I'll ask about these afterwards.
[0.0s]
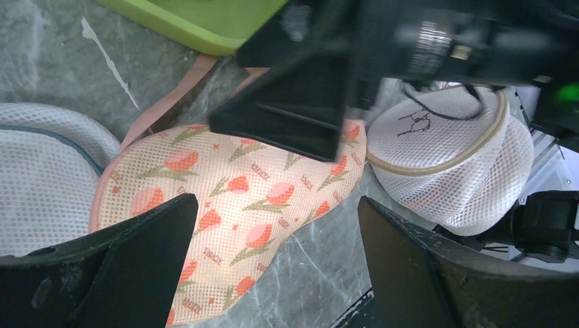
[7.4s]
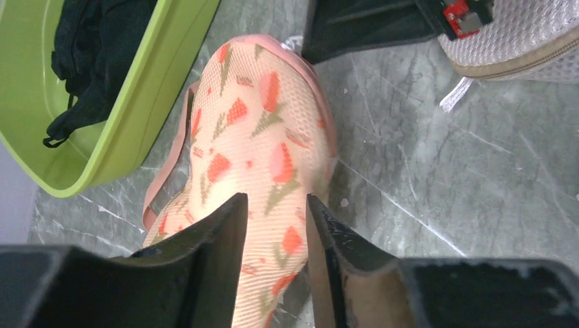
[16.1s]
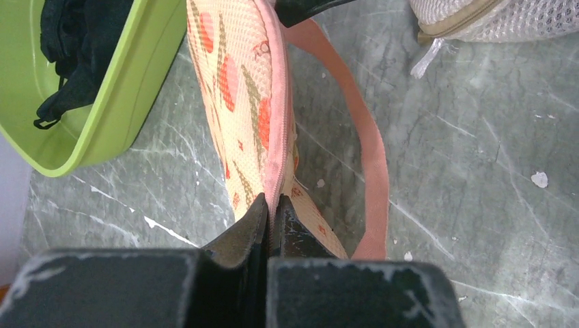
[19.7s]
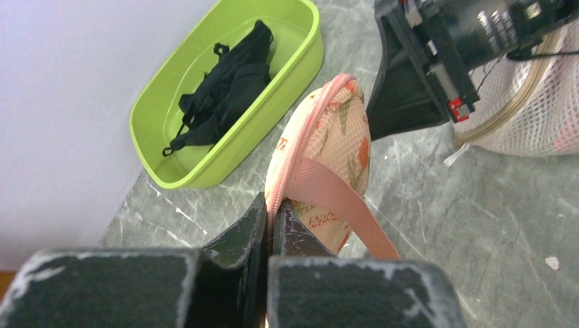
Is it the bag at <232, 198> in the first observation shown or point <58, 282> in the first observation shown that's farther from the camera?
The bag at <232, 198> in the first observation shown.
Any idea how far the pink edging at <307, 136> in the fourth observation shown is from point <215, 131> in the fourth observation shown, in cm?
32.7 centimeters.
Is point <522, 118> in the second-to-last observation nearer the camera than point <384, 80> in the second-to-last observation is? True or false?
True.
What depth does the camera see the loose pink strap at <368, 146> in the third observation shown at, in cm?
25.1 centimeters.
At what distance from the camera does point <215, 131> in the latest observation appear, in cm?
44.2 centimeters.
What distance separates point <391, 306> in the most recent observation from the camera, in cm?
3.1 centimeters.
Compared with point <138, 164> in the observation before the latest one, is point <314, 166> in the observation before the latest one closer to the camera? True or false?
True.
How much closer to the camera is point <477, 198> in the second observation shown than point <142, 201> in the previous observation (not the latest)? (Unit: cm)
15.7 centimeters.
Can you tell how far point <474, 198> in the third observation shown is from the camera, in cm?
21.8 centimeters.
